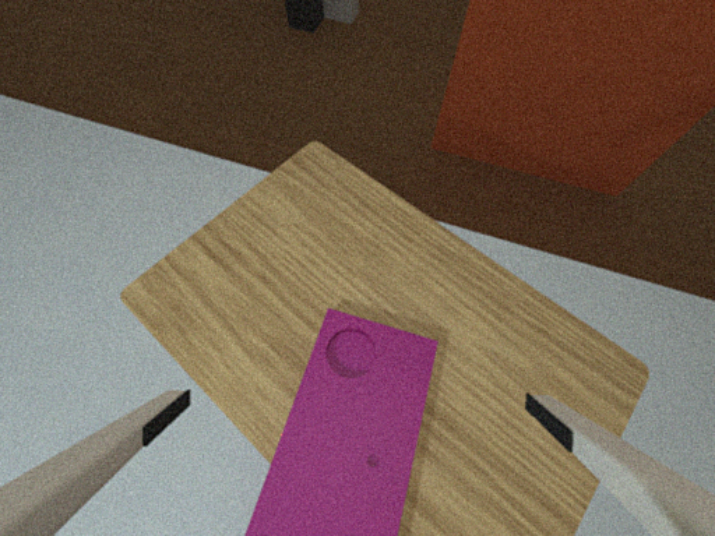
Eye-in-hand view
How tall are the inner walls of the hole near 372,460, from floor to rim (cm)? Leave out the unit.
0.4

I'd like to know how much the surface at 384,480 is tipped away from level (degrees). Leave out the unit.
0

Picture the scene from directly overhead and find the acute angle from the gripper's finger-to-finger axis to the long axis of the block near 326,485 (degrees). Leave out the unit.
73

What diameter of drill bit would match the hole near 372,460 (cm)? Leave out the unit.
1.0

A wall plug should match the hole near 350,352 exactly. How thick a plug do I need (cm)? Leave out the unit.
4.9

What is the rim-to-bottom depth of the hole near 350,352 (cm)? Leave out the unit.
1.1

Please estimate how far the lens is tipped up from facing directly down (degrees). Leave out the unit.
26

